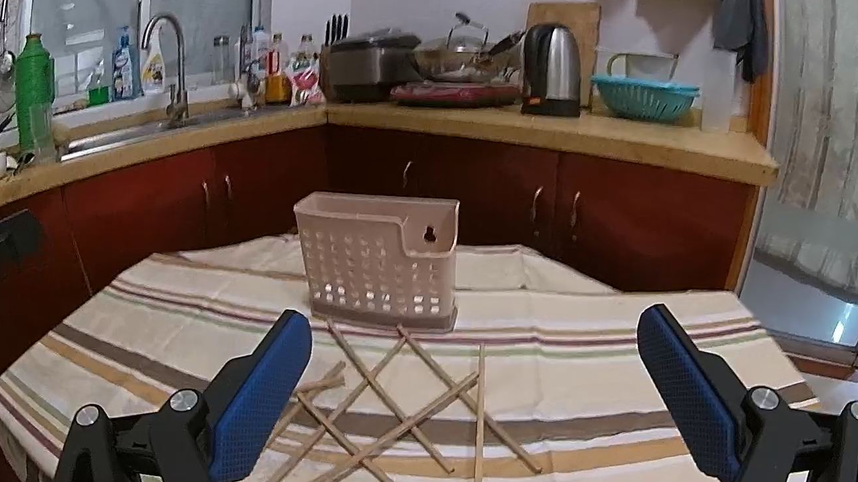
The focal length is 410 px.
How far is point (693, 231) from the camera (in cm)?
66.2
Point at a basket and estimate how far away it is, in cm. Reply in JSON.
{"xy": [377, 257], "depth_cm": 42.8}
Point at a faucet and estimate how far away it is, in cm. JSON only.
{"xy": [179, 99], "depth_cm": 106.9}
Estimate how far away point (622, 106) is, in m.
0.97
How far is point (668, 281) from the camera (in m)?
0.71
